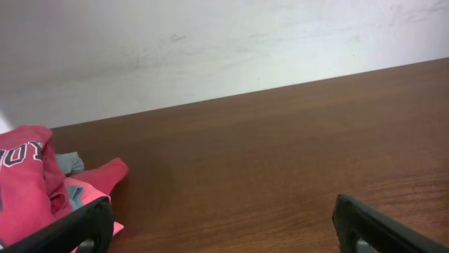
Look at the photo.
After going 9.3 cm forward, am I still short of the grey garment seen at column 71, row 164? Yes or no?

yes

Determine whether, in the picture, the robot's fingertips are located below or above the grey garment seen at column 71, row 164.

below

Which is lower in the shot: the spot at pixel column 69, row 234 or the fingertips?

the spot at pixel column 69, row 234

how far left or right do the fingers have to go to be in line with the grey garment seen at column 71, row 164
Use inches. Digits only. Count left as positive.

9.6

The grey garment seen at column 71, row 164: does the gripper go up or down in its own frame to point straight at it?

down

